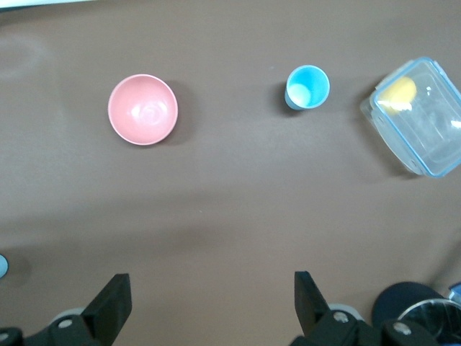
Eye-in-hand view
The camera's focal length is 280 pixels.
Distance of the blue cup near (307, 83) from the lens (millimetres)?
558 millimetres.
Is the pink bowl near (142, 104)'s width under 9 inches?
Yes.
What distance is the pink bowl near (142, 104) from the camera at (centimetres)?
57.1 centimetres.
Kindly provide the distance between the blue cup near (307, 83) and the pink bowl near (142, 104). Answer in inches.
13.3 inches.
